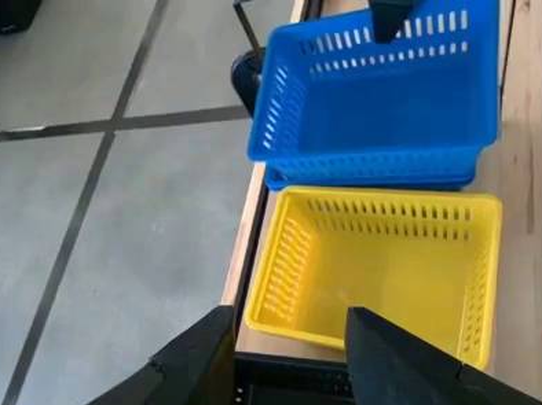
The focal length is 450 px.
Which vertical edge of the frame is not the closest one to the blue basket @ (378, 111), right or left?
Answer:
Left.
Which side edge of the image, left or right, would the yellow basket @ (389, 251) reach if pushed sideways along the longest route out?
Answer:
Left.
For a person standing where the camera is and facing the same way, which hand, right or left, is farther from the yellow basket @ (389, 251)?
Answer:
Left.
